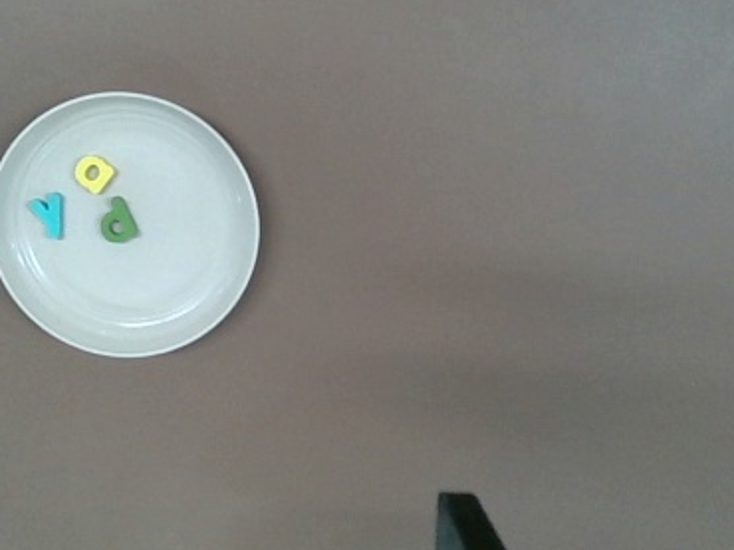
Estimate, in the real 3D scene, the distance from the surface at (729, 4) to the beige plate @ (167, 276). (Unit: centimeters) Approximately 45.9 cm.
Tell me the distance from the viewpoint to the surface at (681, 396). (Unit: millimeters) The surface at (681, 396) sits about 663 mm away.
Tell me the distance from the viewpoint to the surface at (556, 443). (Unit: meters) Somewhere near 0.661 m.
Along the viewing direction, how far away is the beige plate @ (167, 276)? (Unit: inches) The camera is 22.7 in from the beige plate @ (167, 276).
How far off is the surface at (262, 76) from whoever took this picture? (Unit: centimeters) It's about 54.8 cm away.
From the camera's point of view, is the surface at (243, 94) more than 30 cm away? Yep
